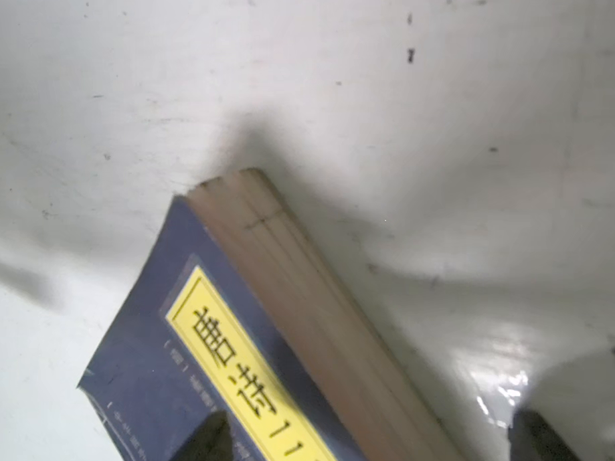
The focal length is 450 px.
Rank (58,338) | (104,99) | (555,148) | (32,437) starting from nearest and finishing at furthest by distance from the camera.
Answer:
(555,148), (104,99), (58,338), (32,437)

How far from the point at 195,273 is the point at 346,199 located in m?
0.04

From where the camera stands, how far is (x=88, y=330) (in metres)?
0.20

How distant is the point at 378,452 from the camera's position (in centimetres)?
10.4

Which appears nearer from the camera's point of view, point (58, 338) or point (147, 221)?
point (147, 221)

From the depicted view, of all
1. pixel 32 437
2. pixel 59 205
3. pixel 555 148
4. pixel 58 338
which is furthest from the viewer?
pixel 32 437

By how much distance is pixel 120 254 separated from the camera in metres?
0.17

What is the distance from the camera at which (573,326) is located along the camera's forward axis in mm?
86

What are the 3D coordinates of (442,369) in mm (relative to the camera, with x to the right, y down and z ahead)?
(33, 30, 107)

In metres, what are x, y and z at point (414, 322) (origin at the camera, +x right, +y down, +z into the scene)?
(0.026, 0.020, 0.107)

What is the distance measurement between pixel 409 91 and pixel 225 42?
0.05 metres

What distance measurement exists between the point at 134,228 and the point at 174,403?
0.05 meters

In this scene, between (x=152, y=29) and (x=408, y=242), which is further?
(x=152, y=29)

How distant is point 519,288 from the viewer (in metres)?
0.09

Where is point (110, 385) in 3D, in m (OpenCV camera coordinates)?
(-0.064, 0.047, 0.169)

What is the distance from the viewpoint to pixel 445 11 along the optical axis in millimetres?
80

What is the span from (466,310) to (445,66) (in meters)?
0.05

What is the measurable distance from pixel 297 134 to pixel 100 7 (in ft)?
0.24

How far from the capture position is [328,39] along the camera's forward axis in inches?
3.74

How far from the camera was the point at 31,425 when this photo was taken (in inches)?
10.27

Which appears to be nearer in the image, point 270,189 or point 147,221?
point 270,189

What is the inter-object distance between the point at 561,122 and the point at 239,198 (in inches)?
2.92

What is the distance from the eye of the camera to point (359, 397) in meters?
0.11
